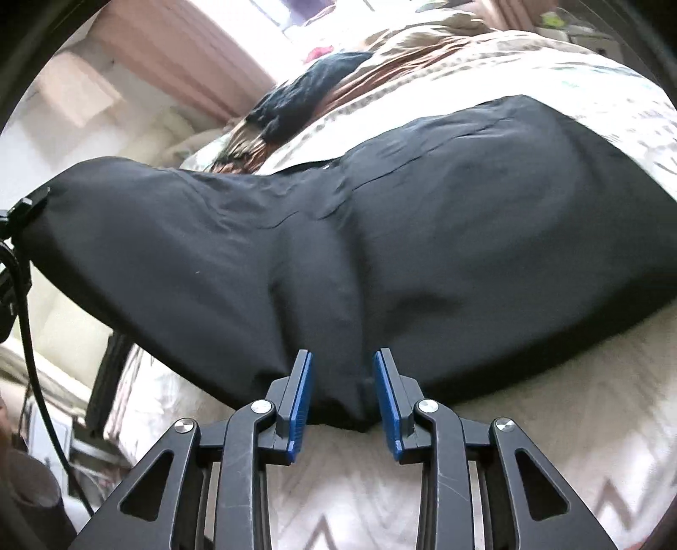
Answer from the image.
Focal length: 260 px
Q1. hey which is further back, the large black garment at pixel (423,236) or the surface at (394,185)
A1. the surface at (394,185)

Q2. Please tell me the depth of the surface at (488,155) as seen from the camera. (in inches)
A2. 6.5 inches

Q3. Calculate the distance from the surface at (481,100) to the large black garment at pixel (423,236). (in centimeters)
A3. 32.3 centimeters

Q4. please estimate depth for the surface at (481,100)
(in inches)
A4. 10.9 inches

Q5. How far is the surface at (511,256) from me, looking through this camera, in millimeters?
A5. 122 millimeters

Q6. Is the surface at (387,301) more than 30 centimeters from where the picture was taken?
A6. no

